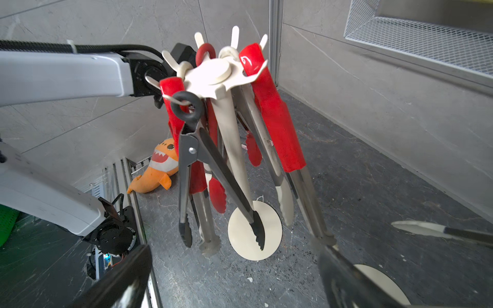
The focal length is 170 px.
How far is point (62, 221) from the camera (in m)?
0.312
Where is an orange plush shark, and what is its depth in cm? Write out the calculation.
Pixel: (163, 164)
Opposite edges: (148, 165), (171, 180)
Size in pixels = √((171 - 148)² + (180 - 165)²) = 27 px
Actual size ≈ 8.1 cm
Distance from the camera = focal length × actual size / size in pixels = 170 × 8.1 / 27 = 51.0 cm
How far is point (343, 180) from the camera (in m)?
0.490
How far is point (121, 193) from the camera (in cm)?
57.2
